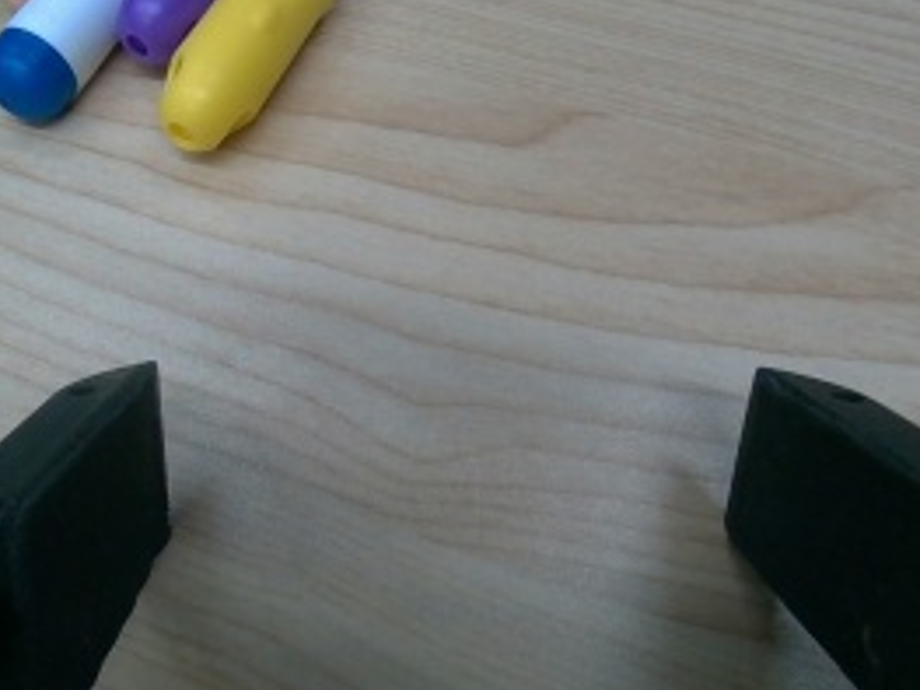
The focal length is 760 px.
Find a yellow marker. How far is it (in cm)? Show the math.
Position in the image: (232, 57)
Edges: (207, 13), (288, 69)
Size in pixels = sqrt((288 - 207)^2 + (69 - 13)^2) = 98 px
True size: about 1.6 cm
Depth = focal length * true size / size in pixels = 760 * 1.6 / 98 = 12.4 cm
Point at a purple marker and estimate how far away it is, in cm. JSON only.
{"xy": [155, 8], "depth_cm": 13.3}
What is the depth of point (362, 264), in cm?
12.3
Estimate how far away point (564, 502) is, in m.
0.103
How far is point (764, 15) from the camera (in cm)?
15.1
